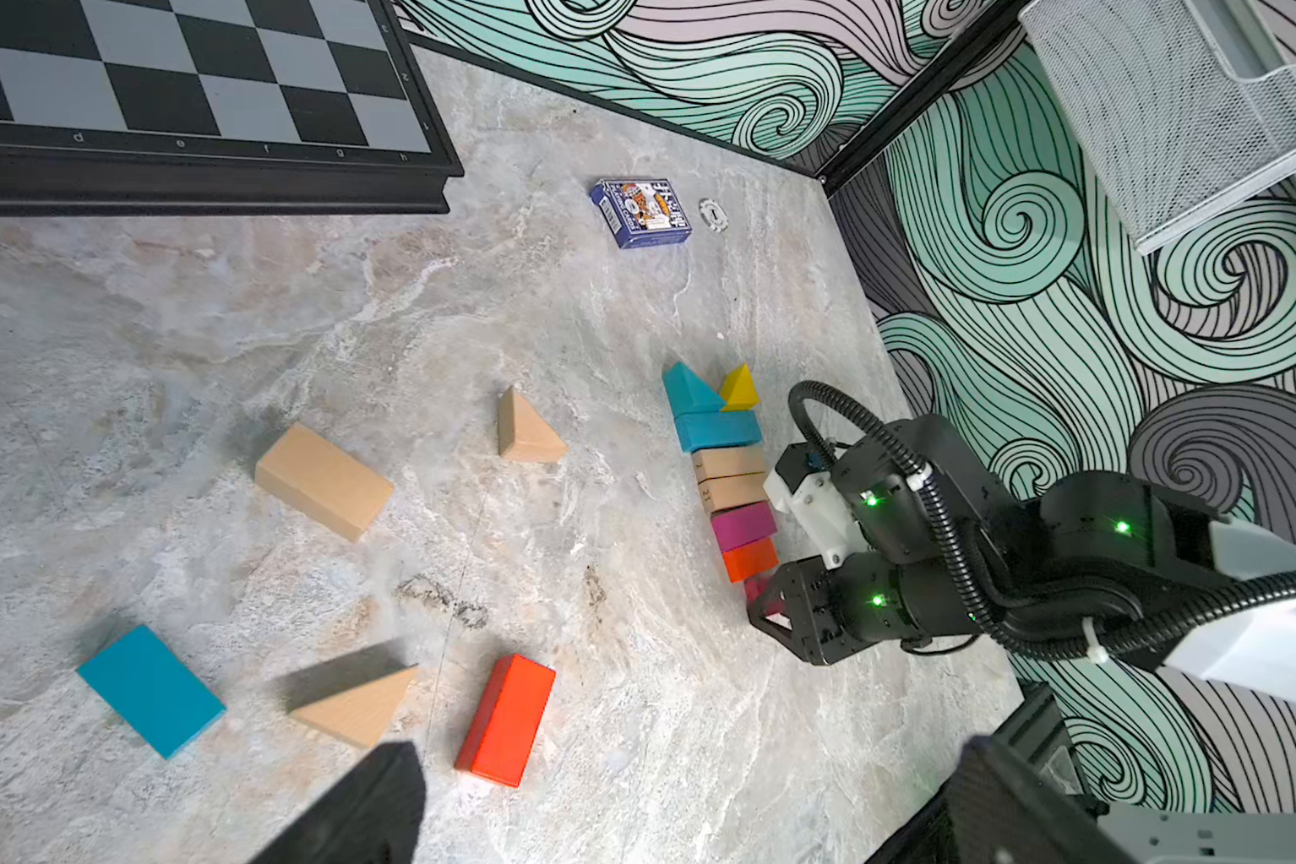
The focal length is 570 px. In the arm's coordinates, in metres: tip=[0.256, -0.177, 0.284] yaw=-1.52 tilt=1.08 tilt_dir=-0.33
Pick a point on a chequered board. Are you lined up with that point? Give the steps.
Chequered board: pixel (138, 38)
Going straight down, the gripper lands at: (382, 765)
Error right in the image ≈ -0.205 m
Error up in the image ≈ 0.329 m
Image right, in the arm's axes = (cos(yaw), sin(yaw)) = (cos(-1.52), sin(-1.52)) = (0.051, -0.999)
Image up, in the arm's axes = (-sin(yaw), cos(yaw)) = (0.999, 0.051)
Move = error right × image right + error up × image up = -0.205 × (0.051, -0.999) + 0.329 × (0.999, 0.051) = (0.318, 0.222) m
Target = tip + move = (0.256, -0.177) + (0.318, 0.222) = (0.574, 0.045) m
Distance to move = √(0.318² + 0.222²) = 0.388 m
Lined up (within 0.02 m)? 0.388 ≥ 0.02, so no
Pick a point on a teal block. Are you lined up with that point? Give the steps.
Teal block: pixel (138, 675)
Going straight down, the gripper lands at: (382, 765)
Error right in the image ≈ -0.106 m
Error up in the image ≈ 0.031 m
Image right, in the arm's axes = (cos(yaw), sin(yaw)) = (cos(-1.52), sin(-1.52)) = (0.051, -0.999)
Image up, in the arm's axes = (-sin(yaw), cos(yaw)) = (0.999, 0.051)
Move = error right × image right + error up × image up = -0.106 × (0.051, -0.999) + 0.031 × (0.999, 0.051) = (0.026, 0.107) m
Target = tip + move = (0.256, -0.177) + (0.026, 0.107) = (0.282, -0.070) m
Distance to move = √(0.026² + 0.107²) = 0.110 m
Lined up (within 0.02 m)? 0.110 ≥ 0.02, so no
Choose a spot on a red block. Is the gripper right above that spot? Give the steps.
Red block: pixel (499, 741)
Going straight down, the gripper lands at: (382, 765)
Error right in the image ≈ 0.052 m
Error up in the image ≈ 0.010 m
Image right, in the arm's axes = (cos(yaw), sin(yaw)) = (cos(-1.52), sin(-1.52)) = (0.051, -0.999)
Image up, in the arm's axes = (-sin(yaw), cos(yaw)) = (0.999, 0.051)
Move = error right × image right + error up × image up = 0.052 × (0.051, -0.999) + 0.010 × (0.999, 0.051) = (0.013, -0.051) m
Target = tip + move = (0.256, -0.177) + (0.013, -0.051) = (0.269, -0.228) m
Distance to move = √(0.013² + (-0.051)²) = 0.053 m
Lined up (within 0.02 m)? 0.053 ≥ 0.02, so no
